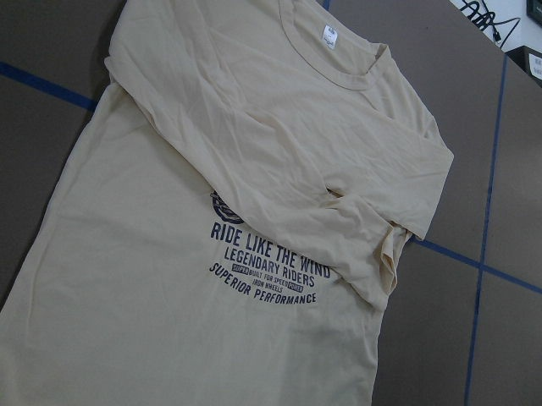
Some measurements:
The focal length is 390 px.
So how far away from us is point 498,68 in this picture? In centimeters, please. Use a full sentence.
Relative to the camera, point 498,68 sits at a depth of 70.8 centimetres.
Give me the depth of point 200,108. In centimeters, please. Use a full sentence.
Point 200,108 is at a depth of 38.8 centimetres.
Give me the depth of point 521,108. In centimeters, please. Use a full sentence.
From the viewpoint of this photo, point 521,108 is 74.4 centimetres away.
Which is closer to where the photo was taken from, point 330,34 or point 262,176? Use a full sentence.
From the camera's viewpoint, the closer of point 330,34 and point 262,176 is point 262,176.
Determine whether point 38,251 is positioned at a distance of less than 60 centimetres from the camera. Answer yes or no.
Yes
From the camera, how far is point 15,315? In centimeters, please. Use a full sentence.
From the look of it, point 15,315 is 29.5 centimetres from the camera.
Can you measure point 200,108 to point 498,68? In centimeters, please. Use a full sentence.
The segment joining point 200,108 and point 498,68 has a length of 59.6 centimetres.
